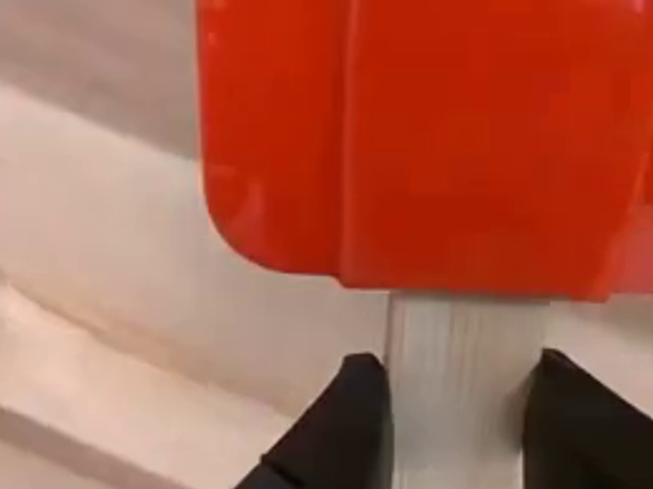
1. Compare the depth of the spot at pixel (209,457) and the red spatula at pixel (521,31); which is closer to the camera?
the red spatula at pixel (521,31)
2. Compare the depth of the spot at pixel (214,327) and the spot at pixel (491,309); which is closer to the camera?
the spot at pixel (491,309)
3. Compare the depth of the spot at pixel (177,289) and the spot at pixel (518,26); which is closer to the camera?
the spot at pixel (518,26)
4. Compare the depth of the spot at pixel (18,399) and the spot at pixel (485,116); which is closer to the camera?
the spot at pixel (485,116)
